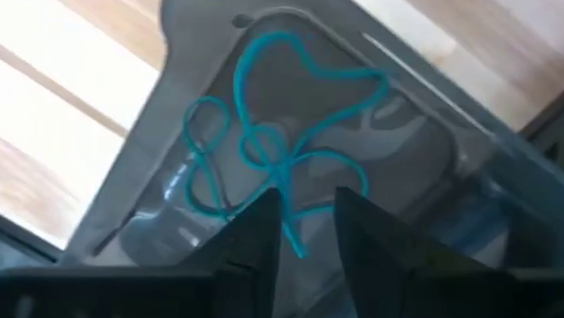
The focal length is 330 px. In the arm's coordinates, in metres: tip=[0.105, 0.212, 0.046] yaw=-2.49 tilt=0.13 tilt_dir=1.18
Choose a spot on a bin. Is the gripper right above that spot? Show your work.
Bin: pixel (206, 29)
Where the gripper would land: (312, 129)
Offset right in the picture ≈ -0.051 m
Offset up in the picture ≈ 0.047 m
Picture right, in the arm's axes = (cos(yaw), sin(yaw)) = (cos(-2.49), sin(-2.49)) = (-0.795, -0.606)
Picture up, in the arm's axes = (-sin(yaw), cos(yaw)) = (0.606, -0.795)
Move = offset right · picture right + offset up · picture up = -0.051 · (-0.795, -0.606) + 0.047 · (0.606, -0.795) = (0.069, -0.006) m
Goal = tip + move = (0.105, 0.212) + (0.069, -0.006) = (0.174, 0.206) m
Distance to move = √(0.069² + (-0.006)²) = 0.069 m
Lined up (within 0.02 m)? 0.069 ≥ 0.02, so no
